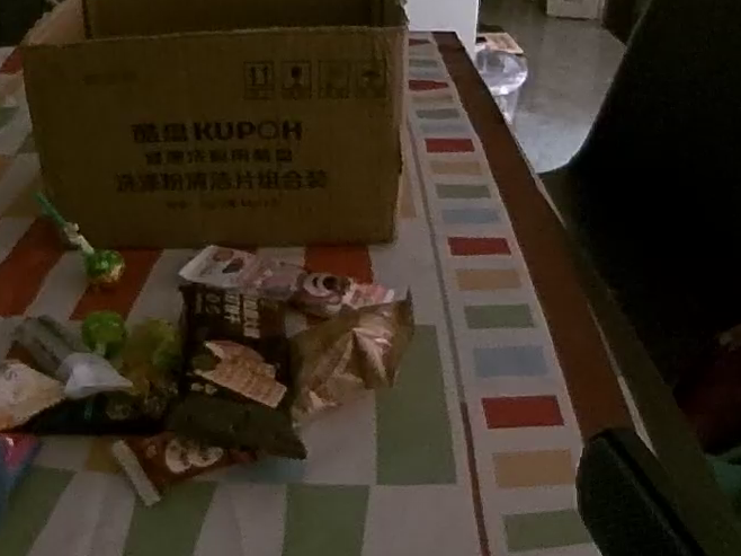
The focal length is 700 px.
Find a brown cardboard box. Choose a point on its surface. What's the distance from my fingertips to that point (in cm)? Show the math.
Where the fingertips would meet: at (298, 415), depth ~ 12.9 cm
Brown cardboard box: at (235, 111), depth ~ 40.3 cm
Ahead = object depth - fingertip depth = 40.3 - 12.9 = 27.4 cm
Right of the fingertips ~ -3.5 cm
Down from the fingertips ~ -10.2 cm
Total distance = sqrt(ahead**2 + right**2 + down**2) = sqrt(27.4**2 + (-3.5)**2 + (-10.2)**2) = 29.4 cm
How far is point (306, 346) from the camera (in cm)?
34.9
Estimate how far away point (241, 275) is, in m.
0.422
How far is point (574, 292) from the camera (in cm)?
40.9
